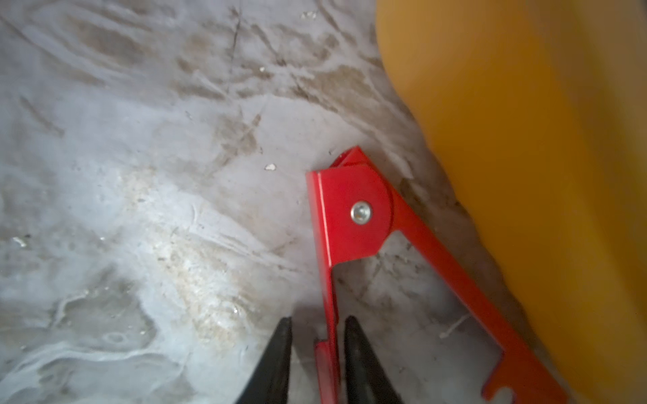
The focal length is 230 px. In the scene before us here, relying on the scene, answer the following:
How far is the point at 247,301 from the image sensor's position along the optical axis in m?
0.097

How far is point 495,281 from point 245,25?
0.151m

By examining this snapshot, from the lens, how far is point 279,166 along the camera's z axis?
94 mm

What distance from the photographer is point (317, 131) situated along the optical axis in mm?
94

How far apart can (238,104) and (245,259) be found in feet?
0.193

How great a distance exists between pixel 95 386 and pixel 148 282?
0.153 ft

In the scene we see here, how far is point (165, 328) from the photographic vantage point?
94 mm

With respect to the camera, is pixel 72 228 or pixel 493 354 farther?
pixel 493 354

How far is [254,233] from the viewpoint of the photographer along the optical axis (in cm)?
9.5

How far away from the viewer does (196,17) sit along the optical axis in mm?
87

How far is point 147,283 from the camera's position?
92 millimetres

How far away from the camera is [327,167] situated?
96mm

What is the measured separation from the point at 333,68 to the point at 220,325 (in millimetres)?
111

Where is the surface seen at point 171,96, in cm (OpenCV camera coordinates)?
(-5.7, -3.8, 8.8)

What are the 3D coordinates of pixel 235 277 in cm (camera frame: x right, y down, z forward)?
(-3.5, 3.0, 9.5)

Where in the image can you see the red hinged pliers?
(353, 224)
